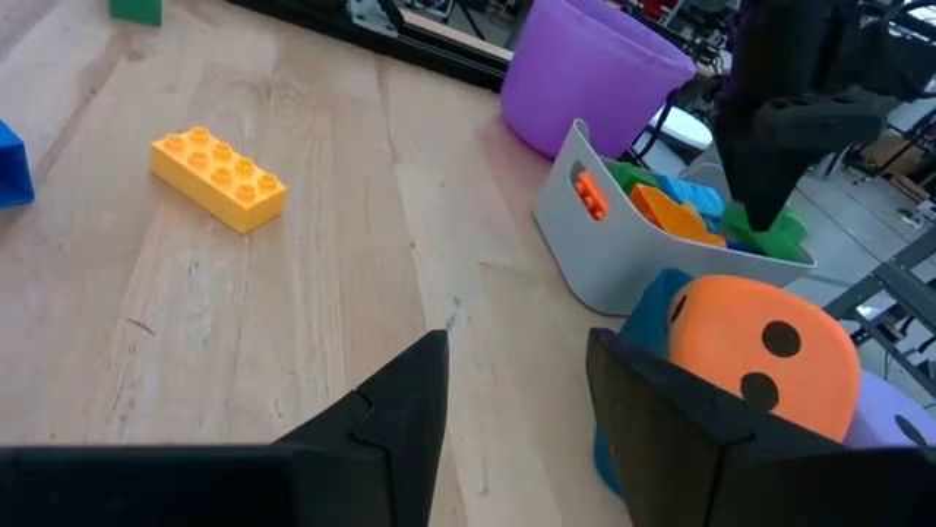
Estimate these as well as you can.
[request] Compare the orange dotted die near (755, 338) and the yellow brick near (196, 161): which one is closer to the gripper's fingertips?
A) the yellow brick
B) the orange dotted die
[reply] B) the orange dotted die
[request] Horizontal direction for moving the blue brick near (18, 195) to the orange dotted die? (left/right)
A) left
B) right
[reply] B) right
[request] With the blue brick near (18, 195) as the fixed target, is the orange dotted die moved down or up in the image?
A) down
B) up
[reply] B) up
